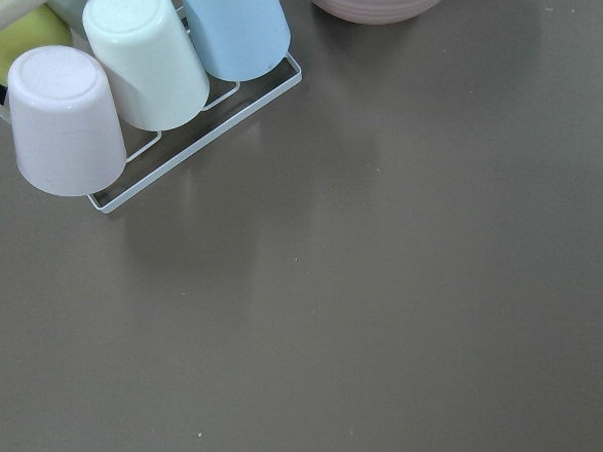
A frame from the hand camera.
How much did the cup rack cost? Can't tell from a photo.
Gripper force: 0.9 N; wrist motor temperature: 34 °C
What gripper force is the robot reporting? The reported gripper force is 0.9 N.
distance camera the spot at pixel (271, 65)
[centimeters] 36.5
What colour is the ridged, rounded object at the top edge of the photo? It is a dusty pink.
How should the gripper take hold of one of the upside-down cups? Grip it gently around its sides and lift it straight up off its holder before turning it over.
